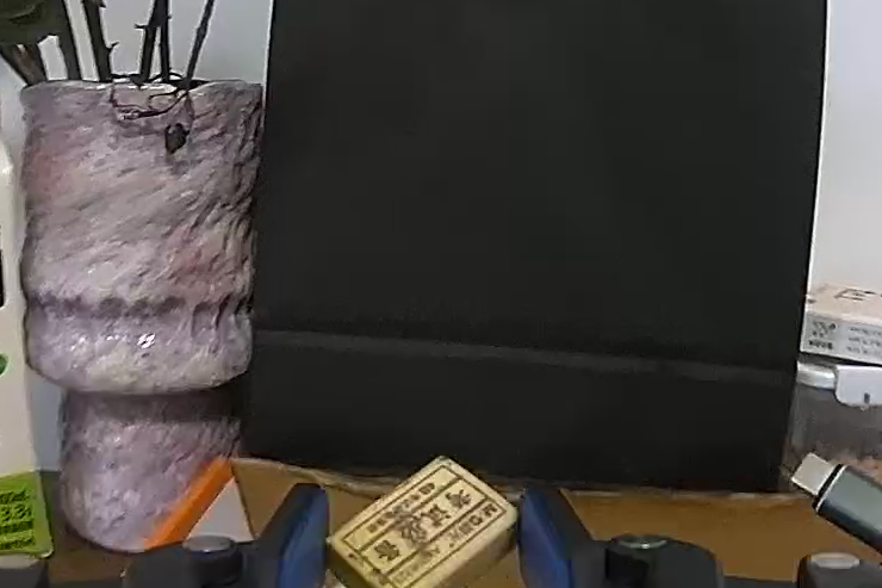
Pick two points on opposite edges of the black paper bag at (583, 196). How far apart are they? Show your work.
Physical size ≈ 24.6 cm
Edges: (259, 177), (812, 210)
Size in pixels = √((812 - 259)² + (210 - 177)²) = 554 px
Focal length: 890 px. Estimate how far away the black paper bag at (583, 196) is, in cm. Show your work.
Distance from the camera = focal length · physical size / size in pixels = 890 · 24.6 / 554 = 39.5 cm
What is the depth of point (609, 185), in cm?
37.8
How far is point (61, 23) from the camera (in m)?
0.375
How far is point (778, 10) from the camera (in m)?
0.347
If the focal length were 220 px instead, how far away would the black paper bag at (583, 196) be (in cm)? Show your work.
Distance from the camera = focal length · physical size / size in pixels = 220 · 24.6 / 554 = 9.8 cm
